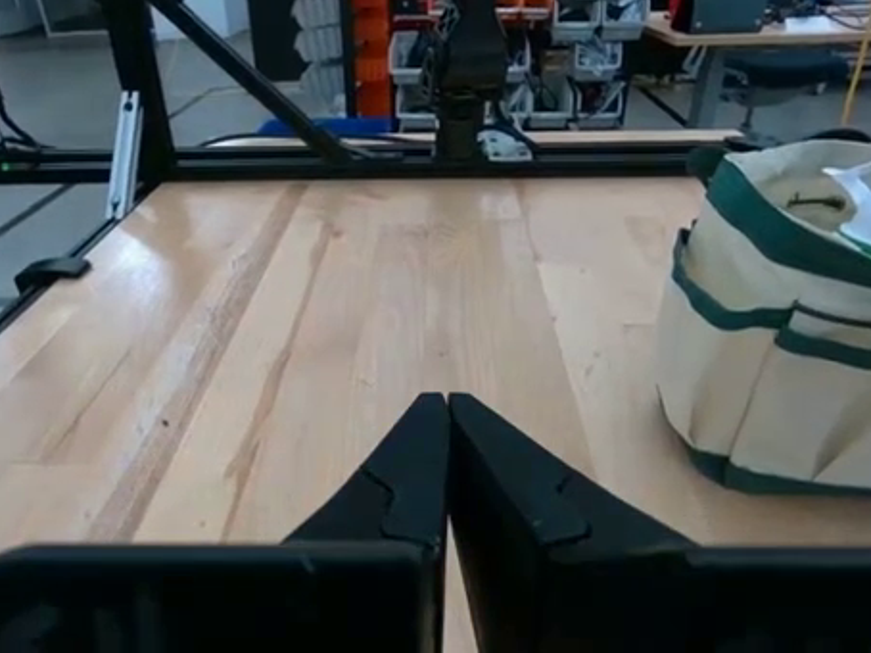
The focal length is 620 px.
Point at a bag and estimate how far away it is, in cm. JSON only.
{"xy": [823, 377], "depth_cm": 26.2}
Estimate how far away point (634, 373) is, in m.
0.405
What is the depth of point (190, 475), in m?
0.344
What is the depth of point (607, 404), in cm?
38.0
